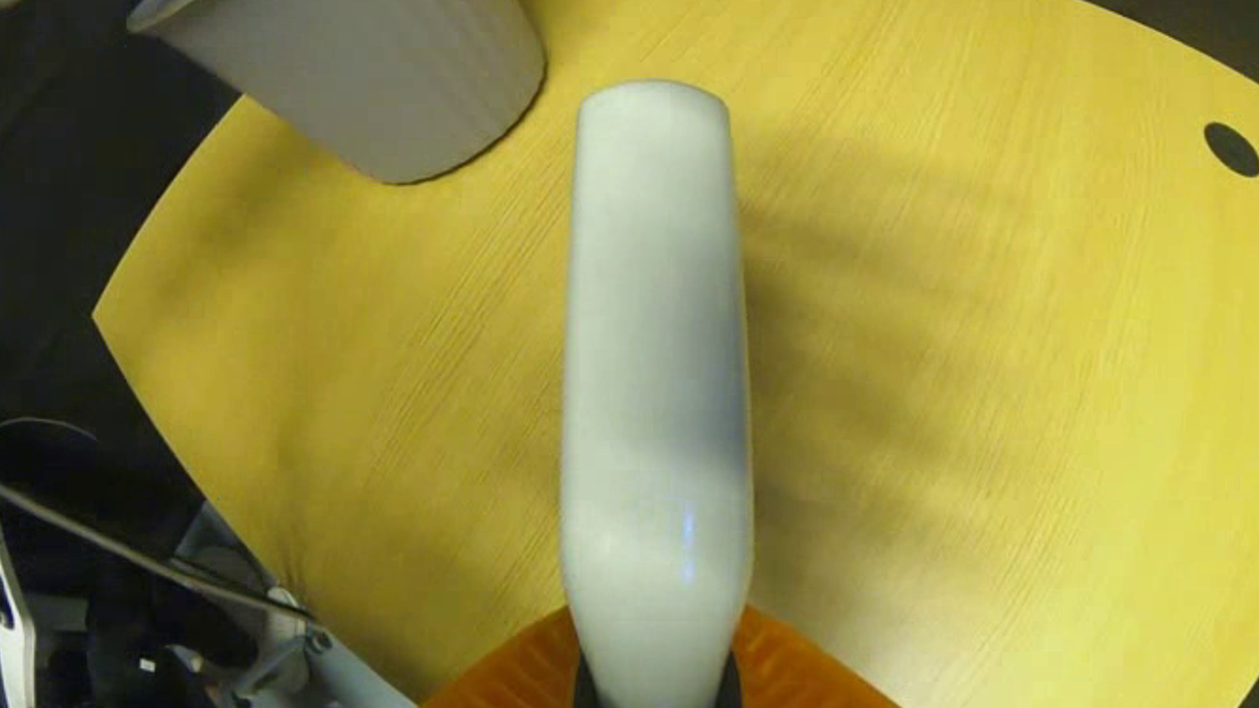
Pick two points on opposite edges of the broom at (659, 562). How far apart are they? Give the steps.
True size ~ 3.1 cm
Edge pixels: (561, 562), (750, 562)
Size in the image = 750 - 561 = 189 px
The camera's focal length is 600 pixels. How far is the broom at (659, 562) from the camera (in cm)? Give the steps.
Distance = focal length * true size / size in the image = 600 * 3.1 / 189 = 9.8 cm
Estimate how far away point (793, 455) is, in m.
0.24
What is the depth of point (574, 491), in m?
0.09
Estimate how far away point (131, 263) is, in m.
0.38
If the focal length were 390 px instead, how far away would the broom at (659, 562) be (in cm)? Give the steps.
Distance = focal length * true size / size in the image = 390 * 3.1 / 189 = 6.4 cm
